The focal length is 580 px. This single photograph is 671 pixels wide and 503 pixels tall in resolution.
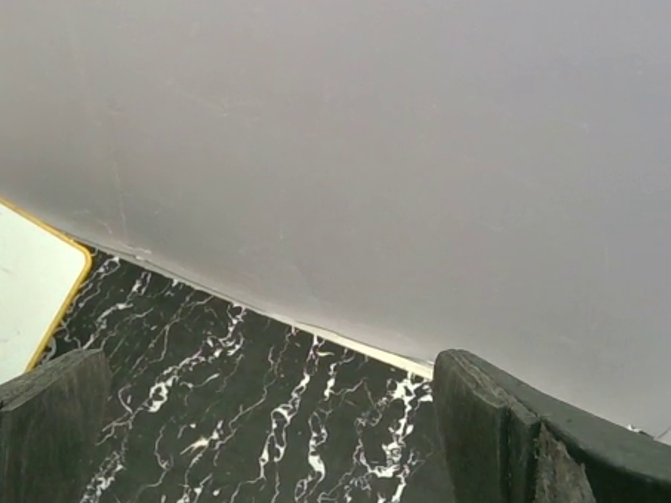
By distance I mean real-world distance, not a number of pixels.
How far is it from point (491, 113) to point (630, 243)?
0.641 ft

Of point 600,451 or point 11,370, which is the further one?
point 11,370

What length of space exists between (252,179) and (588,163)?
0.375 m

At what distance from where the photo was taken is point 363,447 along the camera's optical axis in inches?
27.70

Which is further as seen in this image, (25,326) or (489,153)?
(25,326)

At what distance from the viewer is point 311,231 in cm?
74.6

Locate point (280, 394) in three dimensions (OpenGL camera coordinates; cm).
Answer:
(-7.1, -18.5, -74.3)

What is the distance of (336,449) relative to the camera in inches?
27.53

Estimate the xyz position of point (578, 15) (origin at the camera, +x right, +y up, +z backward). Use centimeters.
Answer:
(19.5, 18.9, -49.1)

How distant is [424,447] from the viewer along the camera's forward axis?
71.3 cm

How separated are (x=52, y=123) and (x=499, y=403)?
2.719ft

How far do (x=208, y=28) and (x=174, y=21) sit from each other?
0.041 m

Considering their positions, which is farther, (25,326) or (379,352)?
(379,352)

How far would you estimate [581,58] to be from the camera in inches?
20.04

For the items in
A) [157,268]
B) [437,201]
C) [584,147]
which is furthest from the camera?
[157,268]

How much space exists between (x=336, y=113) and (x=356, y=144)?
0.132ft

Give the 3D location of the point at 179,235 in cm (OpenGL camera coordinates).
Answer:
(-22.7, 2.2, -84.3)

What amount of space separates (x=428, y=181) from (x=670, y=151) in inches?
8.71

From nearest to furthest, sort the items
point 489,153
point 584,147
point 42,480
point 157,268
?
point 42,480 → point 584,147 → point 489,153 → point 157,268

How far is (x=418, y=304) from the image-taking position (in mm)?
762

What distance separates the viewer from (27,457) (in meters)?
0.097

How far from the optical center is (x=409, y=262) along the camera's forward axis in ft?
2.369

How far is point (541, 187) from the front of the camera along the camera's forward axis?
596 millimetres
